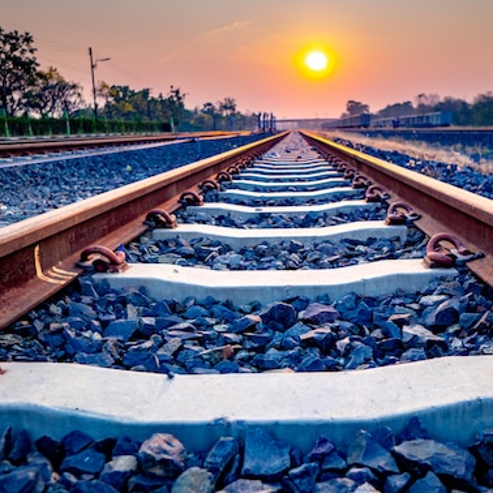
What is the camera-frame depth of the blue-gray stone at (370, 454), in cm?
135.4
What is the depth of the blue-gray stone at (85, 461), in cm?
132.8
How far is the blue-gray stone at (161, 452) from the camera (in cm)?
130.4
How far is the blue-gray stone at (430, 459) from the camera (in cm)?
133.3
